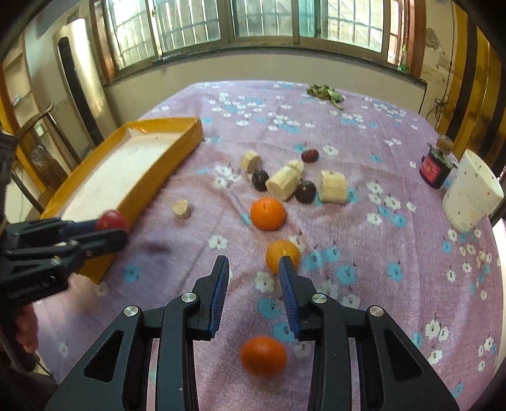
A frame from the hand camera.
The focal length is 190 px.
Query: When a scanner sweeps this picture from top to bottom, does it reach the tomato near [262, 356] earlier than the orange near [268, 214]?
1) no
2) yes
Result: 1
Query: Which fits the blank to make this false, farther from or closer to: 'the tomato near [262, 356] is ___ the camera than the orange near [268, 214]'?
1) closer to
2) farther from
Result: 2
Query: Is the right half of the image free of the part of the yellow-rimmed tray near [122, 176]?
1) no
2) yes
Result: 2
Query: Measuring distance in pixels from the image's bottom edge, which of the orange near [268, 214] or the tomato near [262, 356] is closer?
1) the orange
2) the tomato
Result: 2
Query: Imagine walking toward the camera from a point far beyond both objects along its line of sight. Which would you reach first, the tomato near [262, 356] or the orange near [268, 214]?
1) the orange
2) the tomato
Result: 1
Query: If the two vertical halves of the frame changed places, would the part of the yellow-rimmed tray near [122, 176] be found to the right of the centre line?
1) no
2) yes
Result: 2
